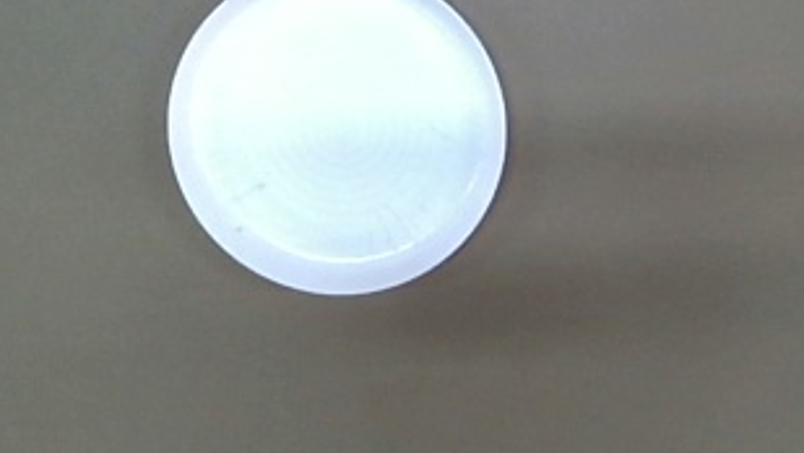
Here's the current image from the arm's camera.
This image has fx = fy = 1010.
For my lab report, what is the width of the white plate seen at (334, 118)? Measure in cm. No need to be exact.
I'd put it at 18 centimetres.
